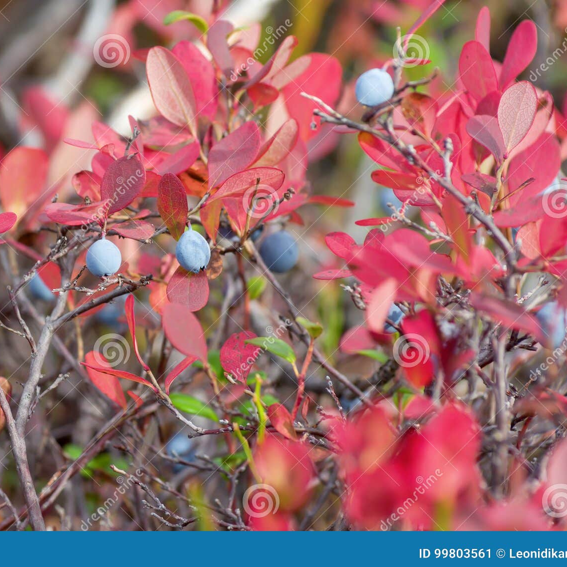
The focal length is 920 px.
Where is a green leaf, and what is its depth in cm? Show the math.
Pixel: (192, 406)
Opposite edges: (170, 396), (219, 419)
Size in pixels = sqrt((219 - 170)**2 + (419 - 396)**2) = 54 px
Real size ~ 1.5 cm
Depth = focal length * real size / size in pixels = 920 * 1.5 / 54 = 25.6 cm
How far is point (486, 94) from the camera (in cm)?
21.5
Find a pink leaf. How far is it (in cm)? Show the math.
Pixel: (170, 88)
Opposite edges: (153, 47), (193, 135)
Size in pixels = sqrt((193 - 153)**2 + (135 - 47)**2) = 97 px
Real size ~ 2.3 cm
Depth = focal length * real size / size in pixels = 920 * 2.3 / 97 = 21.8 cm
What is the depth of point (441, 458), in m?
0.163
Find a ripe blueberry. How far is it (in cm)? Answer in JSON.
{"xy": [556, 324], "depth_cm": 17.6}
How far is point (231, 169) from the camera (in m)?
0.208
